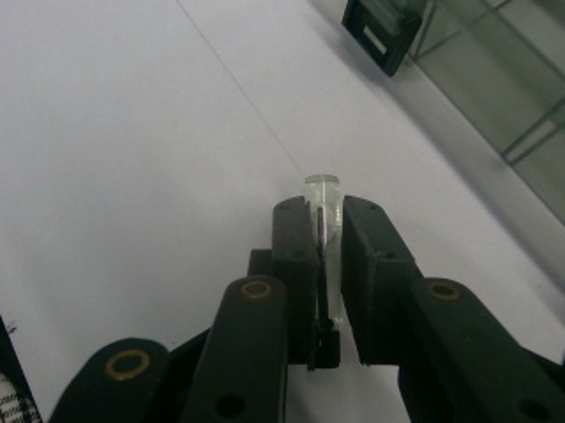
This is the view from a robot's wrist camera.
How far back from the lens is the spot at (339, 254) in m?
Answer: It's 0.092 m away.
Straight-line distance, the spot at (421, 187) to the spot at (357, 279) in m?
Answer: Roughly 0.059 m.
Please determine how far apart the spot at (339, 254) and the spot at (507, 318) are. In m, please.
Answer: Estimated: 0.061 m.
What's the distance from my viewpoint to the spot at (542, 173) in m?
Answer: Maybe 0.109 m.
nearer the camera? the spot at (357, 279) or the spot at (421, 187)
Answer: It looks like the spot at (357, 279) is nearer.
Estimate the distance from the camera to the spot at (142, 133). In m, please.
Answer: The depth is 0.139 m.
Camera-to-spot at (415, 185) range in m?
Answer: The camera is 0.125 m from the spot at (415, 185).
